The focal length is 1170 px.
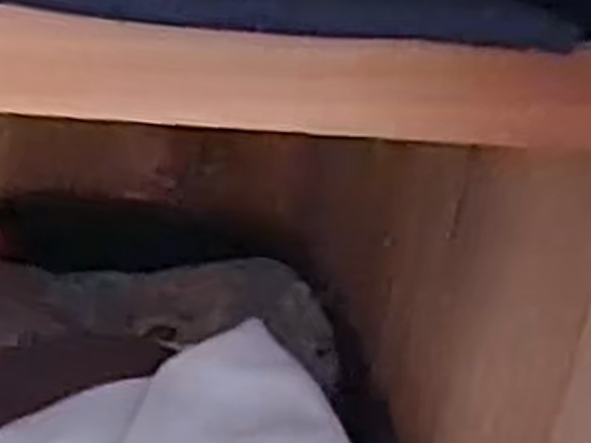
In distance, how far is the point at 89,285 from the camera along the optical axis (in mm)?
893

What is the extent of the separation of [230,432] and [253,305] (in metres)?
0.233

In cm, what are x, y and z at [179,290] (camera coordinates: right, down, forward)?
(-8.8, 5.2, 89.0)

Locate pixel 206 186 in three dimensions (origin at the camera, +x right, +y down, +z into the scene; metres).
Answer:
(-0.071, -0.028, 0.940)

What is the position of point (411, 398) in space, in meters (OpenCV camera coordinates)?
(0.069, 0.105, 0.693)

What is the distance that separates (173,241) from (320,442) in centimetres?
33.4

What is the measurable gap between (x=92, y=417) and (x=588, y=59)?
0.325 meters

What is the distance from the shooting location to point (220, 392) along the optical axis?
2.156 ft

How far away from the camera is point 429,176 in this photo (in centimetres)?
68.8

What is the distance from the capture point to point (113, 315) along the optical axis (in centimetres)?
84.9

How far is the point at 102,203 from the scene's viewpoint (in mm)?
919

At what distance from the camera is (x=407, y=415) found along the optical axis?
0.701 metres

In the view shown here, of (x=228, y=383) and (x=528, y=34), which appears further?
(x=228, y=383)

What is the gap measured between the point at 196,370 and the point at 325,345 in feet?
0.519

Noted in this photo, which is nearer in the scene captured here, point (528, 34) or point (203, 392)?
point (528, 34)

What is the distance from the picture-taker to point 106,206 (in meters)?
0.922

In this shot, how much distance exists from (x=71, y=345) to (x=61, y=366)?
0.017 metres

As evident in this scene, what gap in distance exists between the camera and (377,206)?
76.6 centimetres

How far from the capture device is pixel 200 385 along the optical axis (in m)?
0.658

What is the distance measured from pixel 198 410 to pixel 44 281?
0.284 metres
